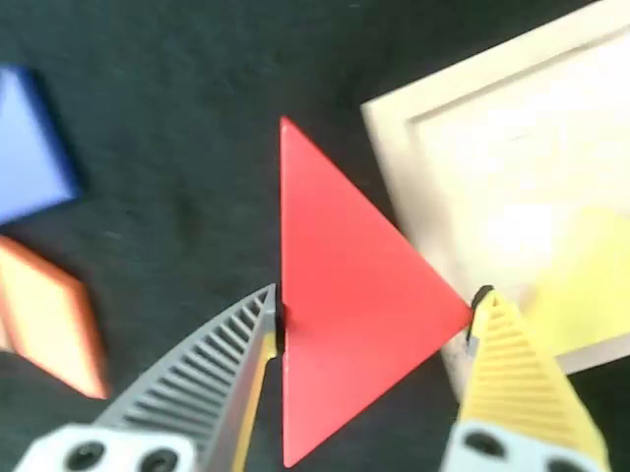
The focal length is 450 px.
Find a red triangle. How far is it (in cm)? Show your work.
Pixel: (370, 310)
Endpoints: (283, 292), (453, 290)
Size in the image = √((453 − 283)² + (292 − 290)²) = 170 px
True size ≈ 4.4 cm
Depth = focal length × true size / size in the image = 450 × 4.4 / 170 = 11.6 cm
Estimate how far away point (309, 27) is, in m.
0.149
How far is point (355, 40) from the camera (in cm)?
14.9
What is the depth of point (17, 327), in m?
0.174
